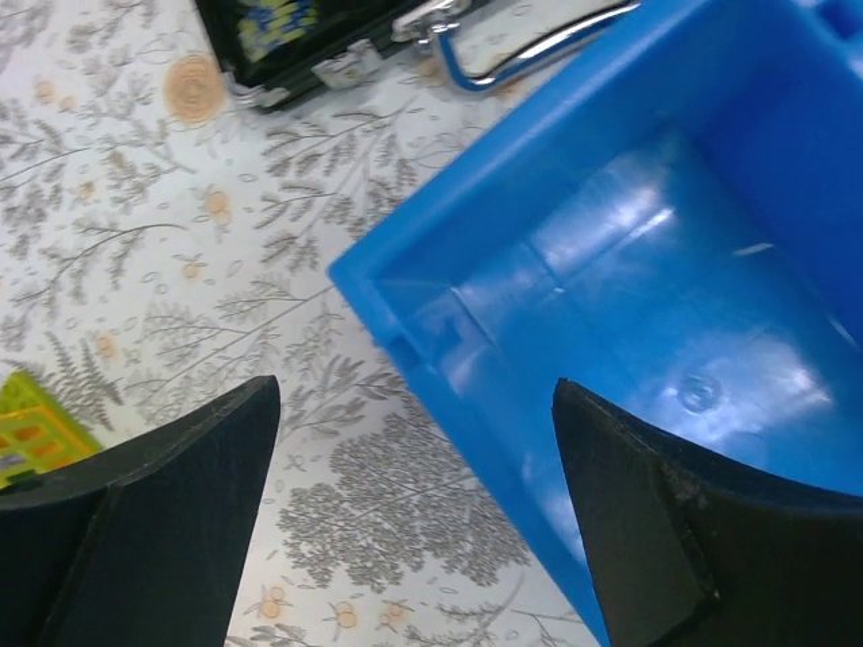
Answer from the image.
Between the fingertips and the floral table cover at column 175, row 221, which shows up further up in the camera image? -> the floral table cover at column 175, row 221
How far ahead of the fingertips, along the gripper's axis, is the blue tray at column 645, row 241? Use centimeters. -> 10.6 cm
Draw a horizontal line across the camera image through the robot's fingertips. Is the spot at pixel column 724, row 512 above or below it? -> below
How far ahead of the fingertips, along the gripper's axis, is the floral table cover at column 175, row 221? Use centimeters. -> 16.1 cm
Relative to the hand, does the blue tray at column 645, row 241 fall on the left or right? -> right
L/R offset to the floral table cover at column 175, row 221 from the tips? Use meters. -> 0.142 m left
